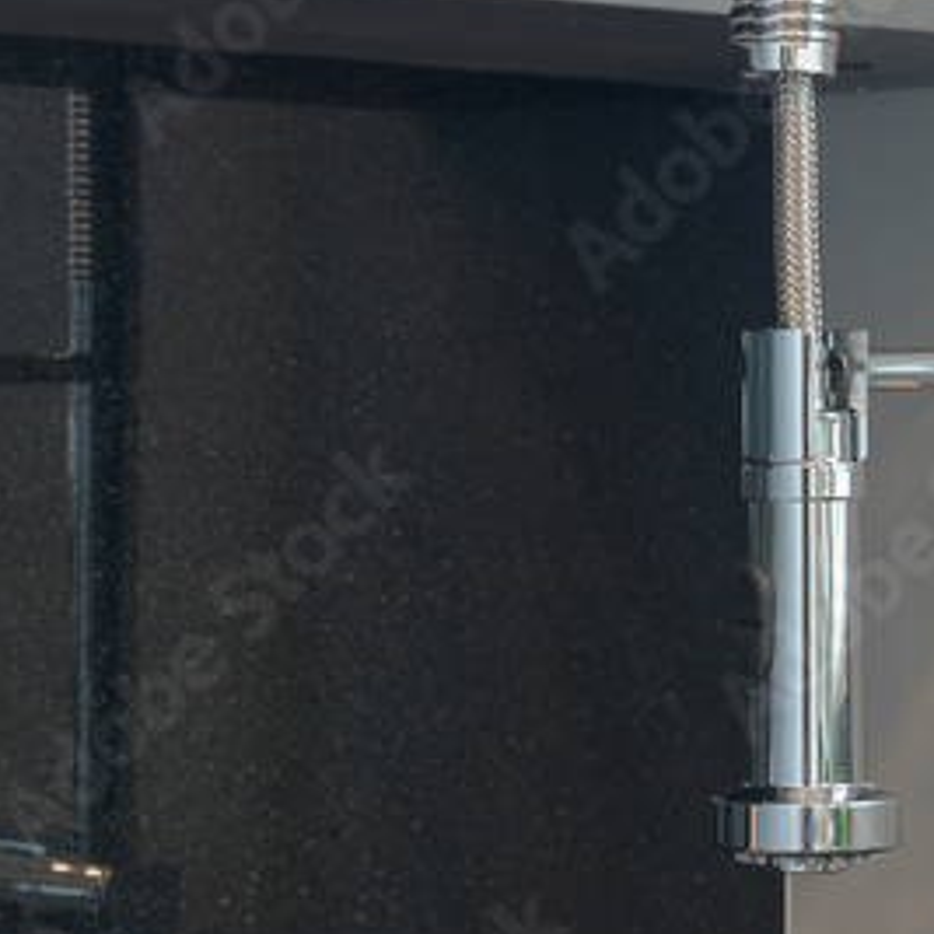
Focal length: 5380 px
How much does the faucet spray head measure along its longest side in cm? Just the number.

15

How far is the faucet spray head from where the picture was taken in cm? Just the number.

147

